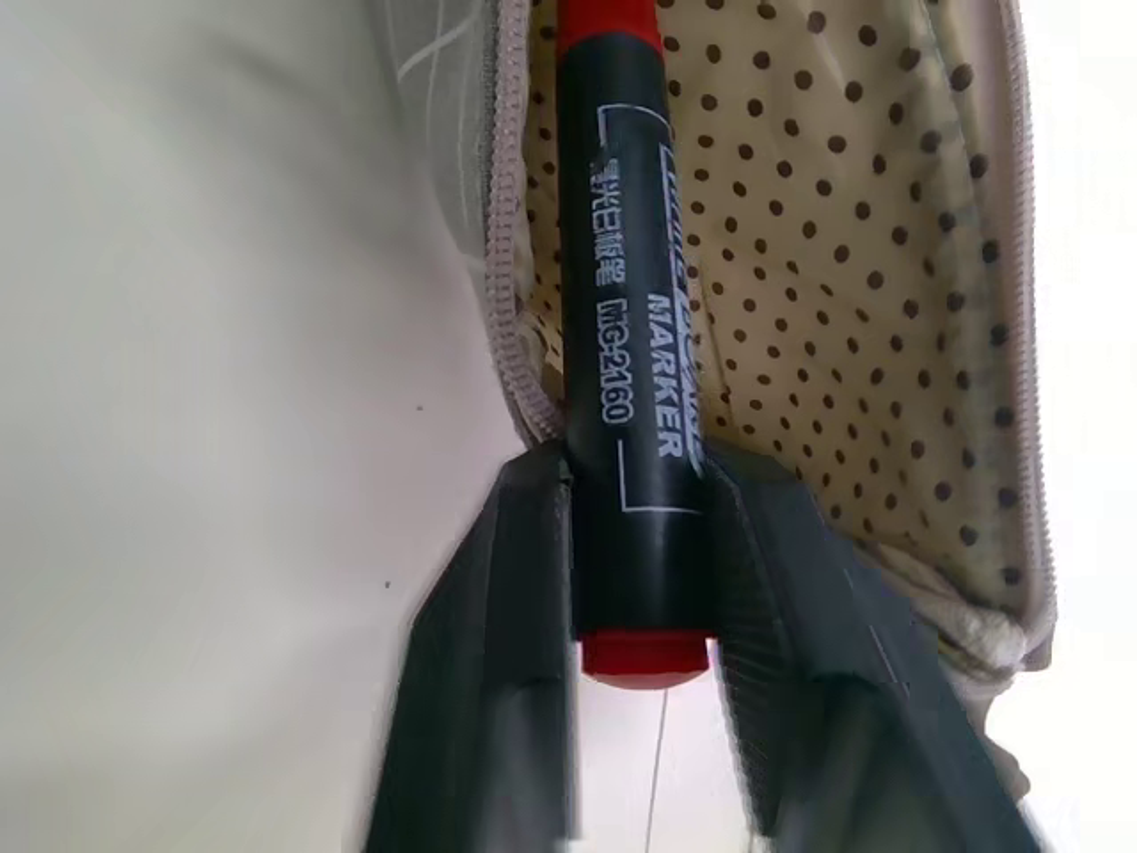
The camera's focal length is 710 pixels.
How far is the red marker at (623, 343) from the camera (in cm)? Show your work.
Real size ≈ 1.7 cm
Edges: (563, 346), (689, 341)
Size in the image = √((689 - 563)² + (346 - 341)²) = 126 px
Distance from the camera = focal length × real size / size in the image = 710 × 1.7 / 126 = 9.6 cm
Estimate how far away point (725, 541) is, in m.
0.078
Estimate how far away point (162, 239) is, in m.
0.132
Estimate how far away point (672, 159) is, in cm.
10.3
